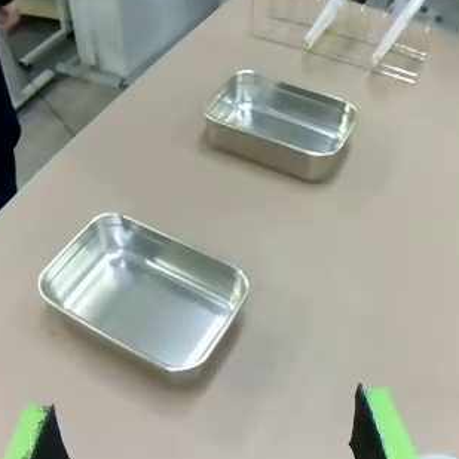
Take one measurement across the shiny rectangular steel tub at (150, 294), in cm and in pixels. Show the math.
True size ≈ 12.1 cm
Opposite edges: (111, 342), (171, 237)
Size in the image = √((171 - 111)² + (342 - 237)²) = 121 px
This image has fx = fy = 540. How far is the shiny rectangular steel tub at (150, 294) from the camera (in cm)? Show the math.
Depth = focal length · true size / size in the image = 540 · 12.1 / 121 = 54.0 cm
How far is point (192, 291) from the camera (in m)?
0.559
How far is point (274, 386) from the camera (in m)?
0.493
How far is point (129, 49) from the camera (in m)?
2.337
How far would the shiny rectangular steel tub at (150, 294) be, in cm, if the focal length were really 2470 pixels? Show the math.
Depth = focal length · true size / size in the image = 2470 · 12.1 / 121 = 247.0 cm
